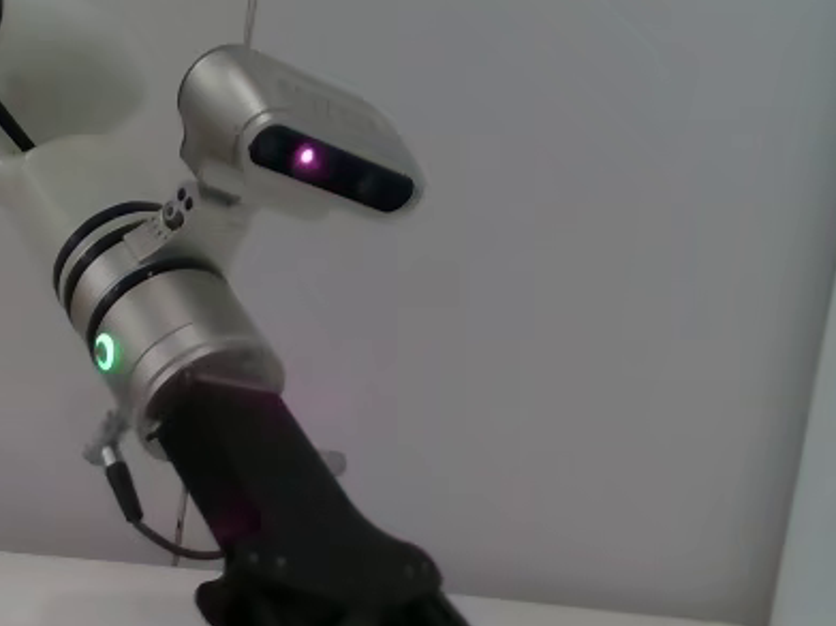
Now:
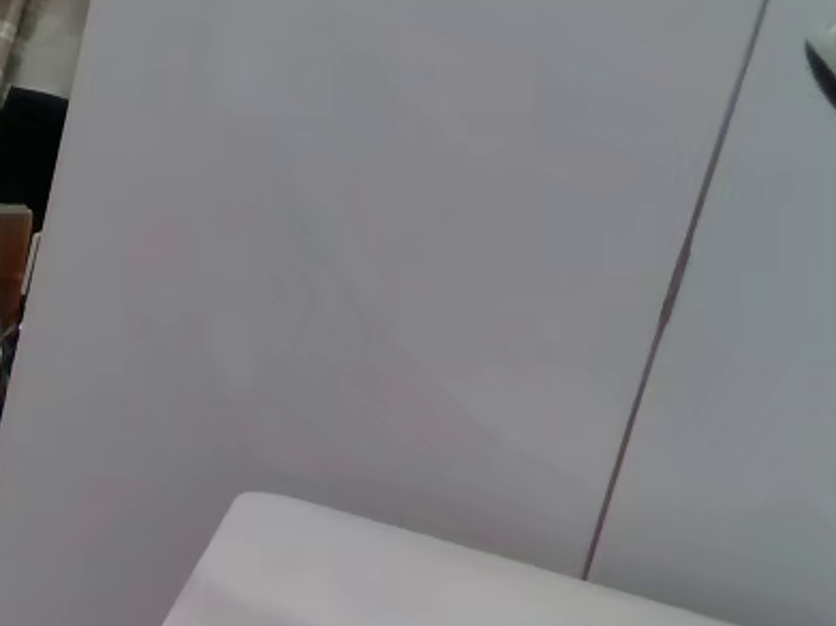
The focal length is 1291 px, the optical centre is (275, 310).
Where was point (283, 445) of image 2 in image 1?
out of view
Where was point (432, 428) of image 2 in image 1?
[0, 444]
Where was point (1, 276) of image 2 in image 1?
out of view
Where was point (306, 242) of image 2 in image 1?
out of view
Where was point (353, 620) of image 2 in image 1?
out of view
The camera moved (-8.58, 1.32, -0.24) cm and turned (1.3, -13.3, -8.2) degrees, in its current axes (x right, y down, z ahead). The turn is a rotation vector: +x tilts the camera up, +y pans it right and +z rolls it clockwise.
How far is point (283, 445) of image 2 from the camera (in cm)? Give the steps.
In image 1: out of view, so can't triangulate
Depth by eye ≈ 77.2 cm
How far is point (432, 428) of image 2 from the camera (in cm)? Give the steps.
In image 1: (0, 444)
Lens distortion: small
Without the rotation = (0, 444) rotated by (-1.3, 13.3, 8.2) degrees = (285, 452)
Disparity in x = 285 − 432 = -147 px
Pixels from centre = 285 − 275 = 10 px
Depth = (focal length × move right − pixels from centre × move ahead) ÷ disparity = (1291 × (-8.58) − 10 × (-0.24)) ÷ (-147) = (-11076.78 − (-2.4)) ÷ (-147) = -11074.38 ÷ (-147) = 75.3 cm
